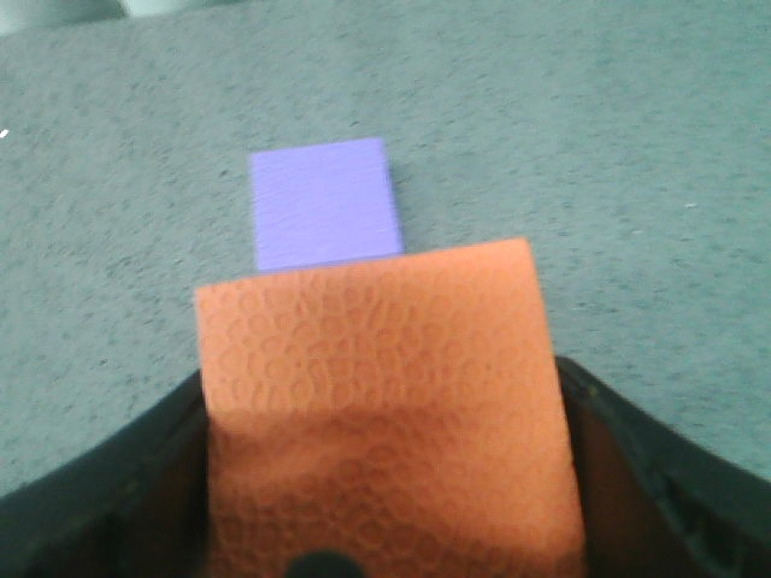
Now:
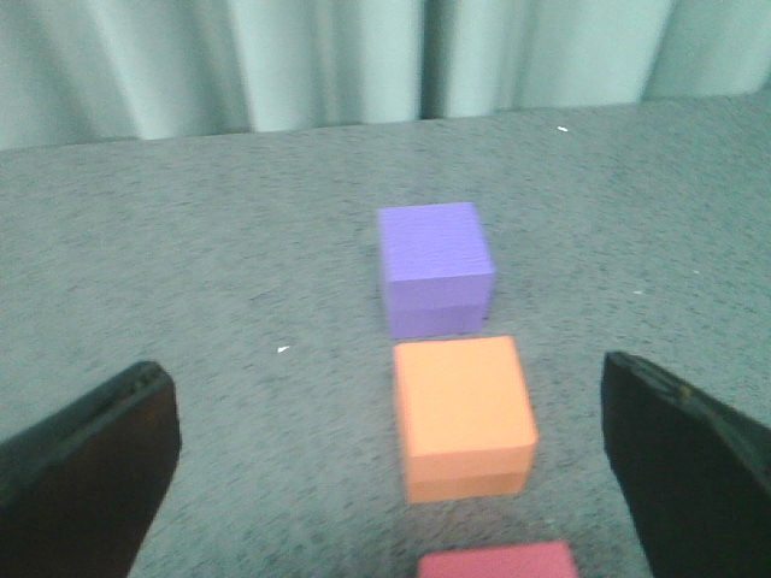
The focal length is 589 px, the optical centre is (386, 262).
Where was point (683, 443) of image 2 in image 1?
on the gripper
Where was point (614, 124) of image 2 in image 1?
out of view
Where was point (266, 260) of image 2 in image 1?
[133, 210]
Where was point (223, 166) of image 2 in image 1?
[81, 71]
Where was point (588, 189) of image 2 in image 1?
[560, 87]
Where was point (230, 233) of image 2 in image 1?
[87, 170]
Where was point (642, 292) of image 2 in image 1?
[615, 237]
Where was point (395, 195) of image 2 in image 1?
[305, 107]
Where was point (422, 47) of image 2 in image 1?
out of view
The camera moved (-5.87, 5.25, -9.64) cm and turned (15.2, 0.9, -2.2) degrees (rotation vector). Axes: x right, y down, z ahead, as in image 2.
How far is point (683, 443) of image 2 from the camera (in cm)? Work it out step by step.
Match in image 1: it moves with the camera, so can't triangulate
Estimated depth ≈ 7.7 cm
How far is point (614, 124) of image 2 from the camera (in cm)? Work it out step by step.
Match in image 1: out of view, so can't triangulate
Estimated depth ≈ 51.3 cm
